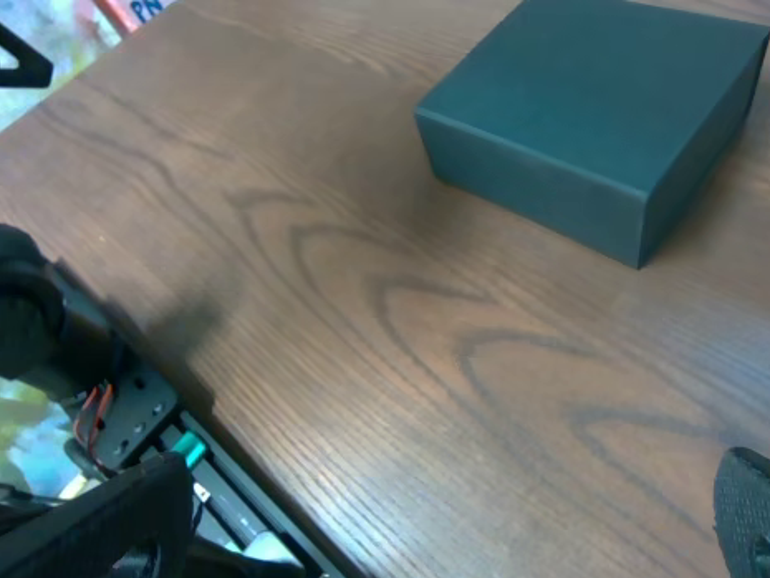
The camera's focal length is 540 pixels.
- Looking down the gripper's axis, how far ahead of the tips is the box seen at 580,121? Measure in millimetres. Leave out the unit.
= 321
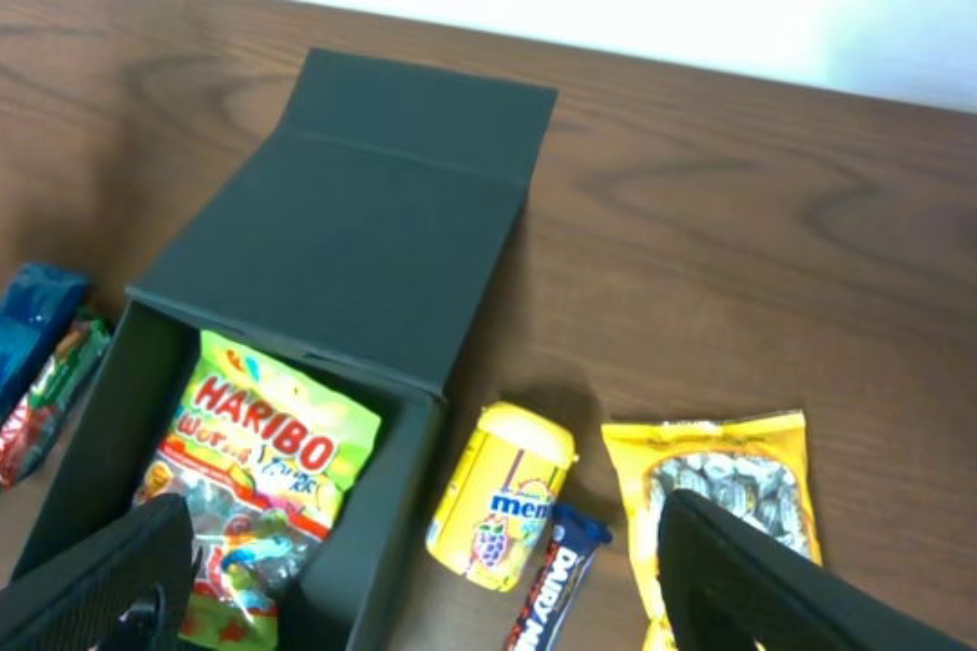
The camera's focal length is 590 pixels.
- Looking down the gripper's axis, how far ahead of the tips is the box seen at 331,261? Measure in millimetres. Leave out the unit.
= 272
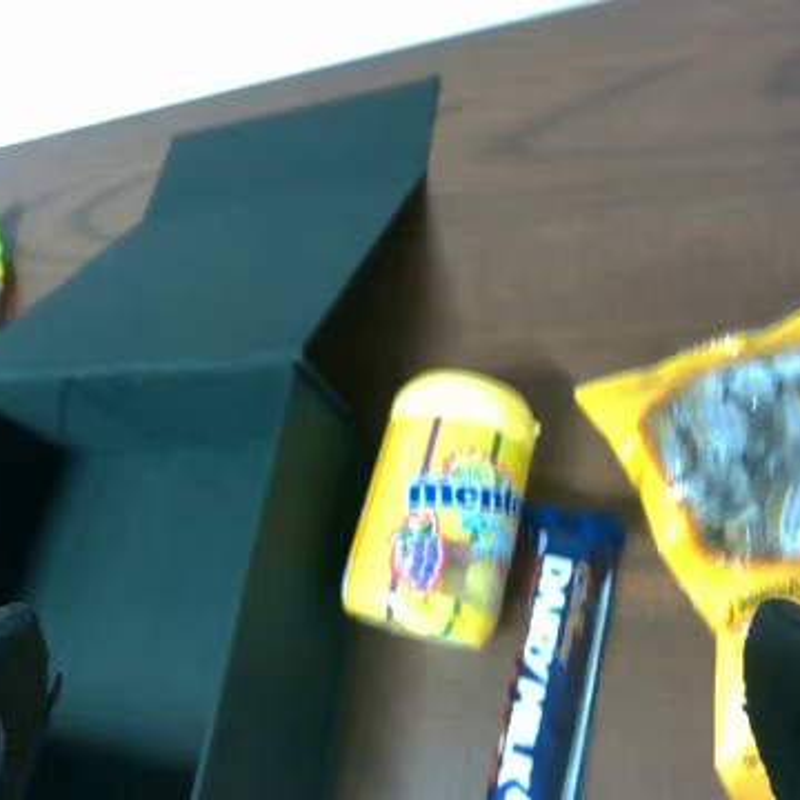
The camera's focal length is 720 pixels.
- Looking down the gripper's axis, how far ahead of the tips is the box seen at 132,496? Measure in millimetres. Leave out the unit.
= 244
